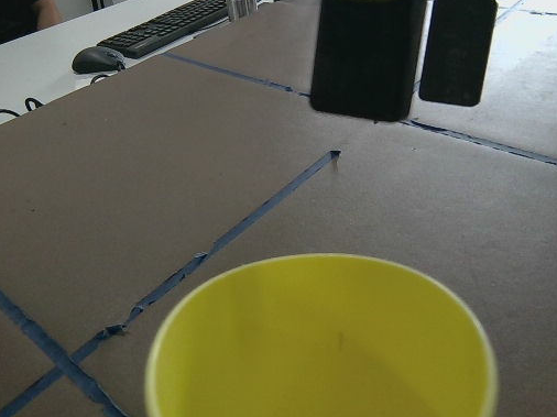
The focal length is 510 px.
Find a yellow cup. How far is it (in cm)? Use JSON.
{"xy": [305, 339], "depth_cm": 13.3}
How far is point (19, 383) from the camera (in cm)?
32.9
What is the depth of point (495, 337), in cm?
32.1
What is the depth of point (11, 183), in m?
0.538
